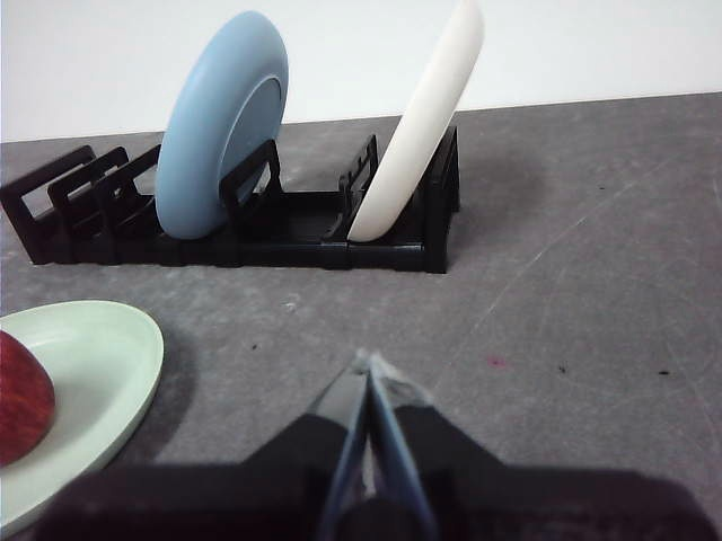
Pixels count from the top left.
Q1. Please tell me the depth of the point at (513, 122) as seen from the camera. (in inches)
A1. 27.3 inches

Q2. I need the actual distance from the apple at (17, 411) to the plate at (85, 361), not the on-screen one. (in inches)
A2. 3.2 inches

Q3. How far is the plate at (85, 361) from me, looking through this camera in inches?
A3. 14.0 inches

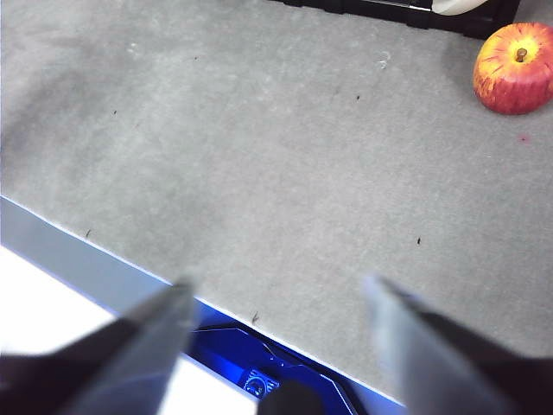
Q4. Please tell me the depth of the apple at (515, 67) as seen from the camera. (in inches)
A4. 13.1 inches

Q5. I need the actual distance from the point at (405, 181) to the apple at (515, 67), not the on-screen one. (in inches)
A5. 5.2 inches

Q6. How far is the point at (355, 251) from me, looking through this camera in inches?
A6. 14.2 inches

